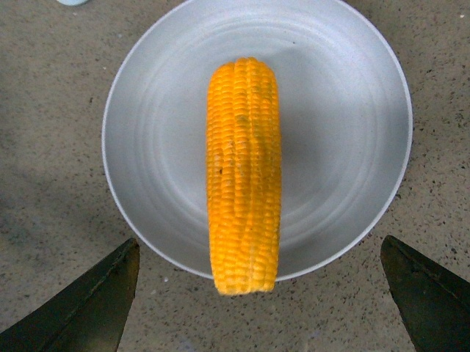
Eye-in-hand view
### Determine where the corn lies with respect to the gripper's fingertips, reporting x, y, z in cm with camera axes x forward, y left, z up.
(8.0, 0.2, 5.4)

